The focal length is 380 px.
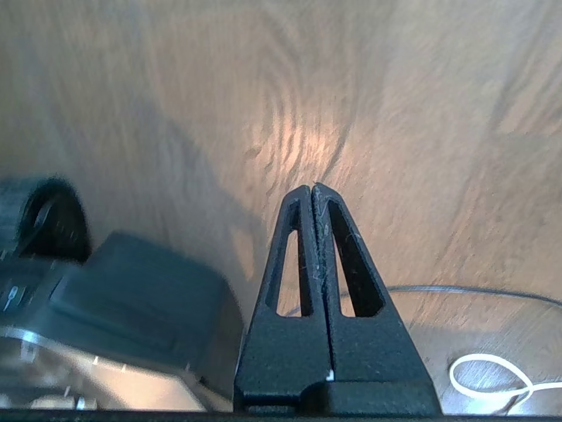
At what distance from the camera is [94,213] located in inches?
20.96

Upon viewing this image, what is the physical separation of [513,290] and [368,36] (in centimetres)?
44.5

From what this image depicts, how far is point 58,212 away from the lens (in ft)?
1.49

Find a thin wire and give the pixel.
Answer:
(490, 290)

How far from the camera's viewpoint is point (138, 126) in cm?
44.2

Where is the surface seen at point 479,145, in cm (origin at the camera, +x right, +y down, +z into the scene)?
(22.2, -7.3, 42.2)

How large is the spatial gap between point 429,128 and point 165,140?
0.996 feet

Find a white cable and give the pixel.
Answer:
(490, 381)

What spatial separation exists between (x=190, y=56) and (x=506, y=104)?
0.33 meters

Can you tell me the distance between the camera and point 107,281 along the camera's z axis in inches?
14.34

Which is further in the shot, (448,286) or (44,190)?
(448,286)

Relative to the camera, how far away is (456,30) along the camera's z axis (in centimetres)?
35.2

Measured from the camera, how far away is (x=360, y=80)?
15.28 inches

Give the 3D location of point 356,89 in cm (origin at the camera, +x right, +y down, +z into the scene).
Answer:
(7.9, -12.7, 39.4)

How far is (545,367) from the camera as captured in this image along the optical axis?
2.263ft

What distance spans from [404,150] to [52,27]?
1.290 ft

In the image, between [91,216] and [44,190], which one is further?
[91,216]

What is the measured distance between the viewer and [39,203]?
0.43 metres

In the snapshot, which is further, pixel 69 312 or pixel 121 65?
pixel 121 65
